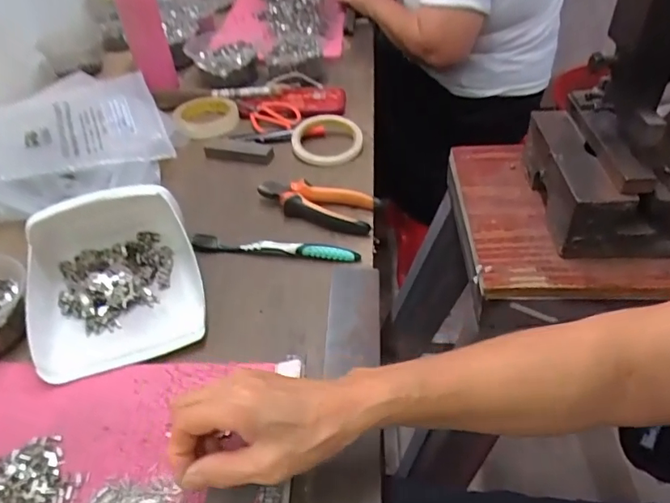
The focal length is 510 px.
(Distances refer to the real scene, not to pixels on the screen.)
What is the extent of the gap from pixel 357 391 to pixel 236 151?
18.71 inches

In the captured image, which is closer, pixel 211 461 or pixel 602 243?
pixel 211 461

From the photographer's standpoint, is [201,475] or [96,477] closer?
[201,475]

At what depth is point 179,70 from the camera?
91.6 centimetres

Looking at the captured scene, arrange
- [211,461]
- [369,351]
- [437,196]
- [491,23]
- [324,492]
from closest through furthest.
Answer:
[211,461] → [324,492] → [369,351] → [491,23] → [437,196]

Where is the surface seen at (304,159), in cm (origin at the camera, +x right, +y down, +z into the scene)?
(-4.2, -12.6, 70.9)

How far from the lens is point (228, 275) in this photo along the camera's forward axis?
0.54 metres

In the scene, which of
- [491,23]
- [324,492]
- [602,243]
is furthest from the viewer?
[491,23]

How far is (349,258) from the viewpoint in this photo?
1.786 feet

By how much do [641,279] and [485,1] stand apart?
2.250ft

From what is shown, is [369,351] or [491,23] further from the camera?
[491,23]

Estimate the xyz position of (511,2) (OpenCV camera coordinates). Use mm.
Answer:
(352, -494, 1023)

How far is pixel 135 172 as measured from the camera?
675 mm

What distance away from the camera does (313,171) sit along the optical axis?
0.71m

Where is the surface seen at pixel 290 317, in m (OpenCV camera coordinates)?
(-0.042, 0.063, 0.492)

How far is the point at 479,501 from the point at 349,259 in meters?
0.27

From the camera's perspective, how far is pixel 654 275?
55.7cm

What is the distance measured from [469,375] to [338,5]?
112.8 cm

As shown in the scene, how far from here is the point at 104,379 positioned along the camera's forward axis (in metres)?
0.44

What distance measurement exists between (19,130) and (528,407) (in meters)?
0.73

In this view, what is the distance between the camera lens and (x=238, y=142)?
0.73m

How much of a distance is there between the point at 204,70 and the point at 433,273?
21.14 inches

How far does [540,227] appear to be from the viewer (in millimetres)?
624
